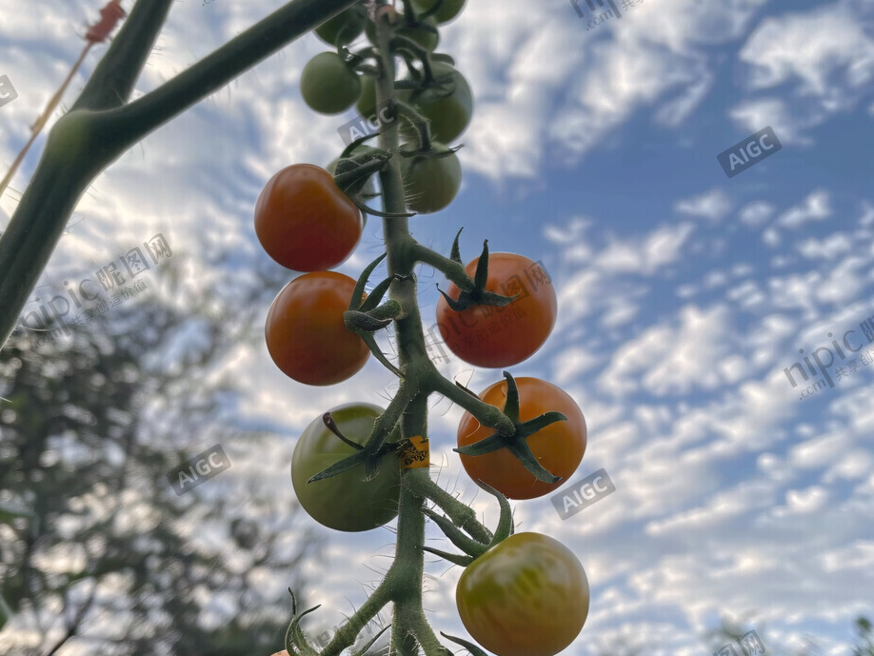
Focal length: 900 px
Measure the width of the orange tomato located at 542,443 from the image.
1.1 in.
